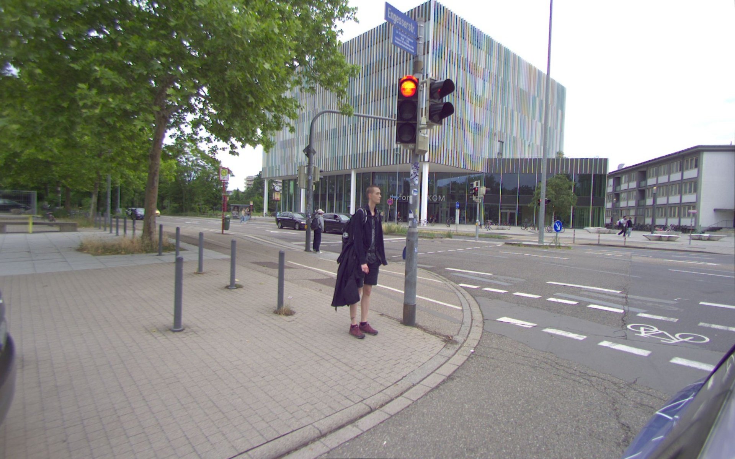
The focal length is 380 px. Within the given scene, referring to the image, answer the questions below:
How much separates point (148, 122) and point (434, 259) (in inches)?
381

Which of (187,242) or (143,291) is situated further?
(187,242)

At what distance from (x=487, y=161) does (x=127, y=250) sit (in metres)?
54.6

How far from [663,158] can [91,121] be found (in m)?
74.8

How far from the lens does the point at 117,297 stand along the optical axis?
586 centimetres

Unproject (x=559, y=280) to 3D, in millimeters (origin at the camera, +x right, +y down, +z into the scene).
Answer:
(4791, 1293, 9265)

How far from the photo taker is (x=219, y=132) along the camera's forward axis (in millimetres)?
8092

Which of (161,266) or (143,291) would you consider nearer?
(143,291)

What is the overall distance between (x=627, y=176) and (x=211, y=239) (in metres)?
82.4

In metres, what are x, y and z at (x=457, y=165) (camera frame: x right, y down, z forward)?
(13.18, -7.98, 52.78)

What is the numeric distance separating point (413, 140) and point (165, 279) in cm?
539

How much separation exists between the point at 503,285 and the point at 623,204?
80.8 meters

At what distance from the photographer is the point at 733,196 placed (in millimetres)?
49254

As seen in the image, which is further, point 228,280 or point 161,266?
point 161,266

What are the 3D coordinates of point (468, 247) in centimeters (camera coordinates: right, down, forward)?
(506, 101, 1814)

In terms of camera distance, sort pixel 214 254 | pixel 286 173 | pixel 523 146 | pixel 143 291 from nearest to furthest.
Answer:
pixel 143 291 → pixel 214 254 → pixel 523 146 → pixel 286 173

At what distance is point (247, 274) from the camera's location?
8038 mm

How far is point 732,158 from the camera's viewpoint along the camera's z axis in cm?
4923

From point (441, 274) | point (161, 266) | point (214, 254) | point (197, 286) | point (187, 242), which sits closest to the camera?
point (197, 286)

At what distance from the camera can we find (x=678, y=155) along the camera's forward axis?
184 feet

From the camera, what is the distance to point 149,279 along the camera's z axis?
23.7ft

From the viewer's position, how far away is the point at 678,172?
5595cm

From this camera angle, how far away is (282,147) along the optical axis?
246ft
